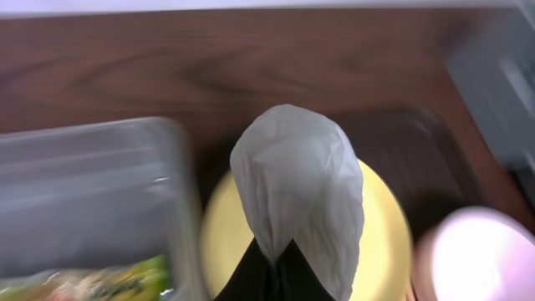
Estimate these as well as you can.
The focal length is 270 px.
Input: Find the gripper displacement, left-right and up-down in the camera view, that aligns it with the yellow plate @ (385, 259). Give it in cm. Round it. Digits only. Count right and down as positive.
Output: (11, 13)
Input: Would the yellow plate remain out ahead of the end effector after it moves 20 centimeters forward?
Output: no
